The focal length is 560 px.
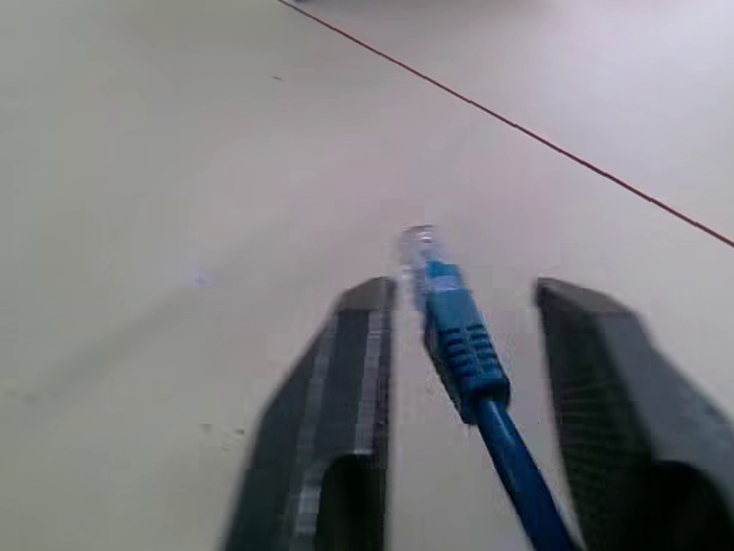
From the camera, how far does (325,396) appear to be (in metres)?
0.068

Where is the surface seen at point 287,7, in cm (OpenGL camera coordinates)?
(-3.3, 11.1, -23.0)

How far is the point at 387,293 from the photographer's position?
3.74 inches

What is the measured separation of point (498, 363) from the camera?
0.090 metres

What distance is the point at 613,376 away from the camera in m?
0.068

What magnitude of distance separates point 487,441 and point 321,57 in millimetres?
169

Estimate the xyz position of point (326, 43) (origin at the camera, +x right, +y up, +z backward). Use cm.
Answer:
(-1.5, 9.0, -21.4)

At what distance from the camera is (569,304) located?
3.37 inches

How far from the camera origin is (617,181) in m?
0.161

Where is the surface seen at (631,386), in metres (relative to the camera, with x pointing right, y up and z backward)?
(0.031, -0.013, -0.066)

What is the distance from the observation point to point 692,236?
0.148 meters

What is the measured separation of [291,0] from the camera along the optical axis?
0.232 m

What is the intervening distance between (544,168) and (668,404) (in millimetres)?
114

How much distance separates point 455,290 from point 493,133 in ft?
0.302

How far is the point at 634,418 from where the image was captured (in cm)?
6.3

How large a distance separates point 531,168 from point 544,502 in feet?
0.373
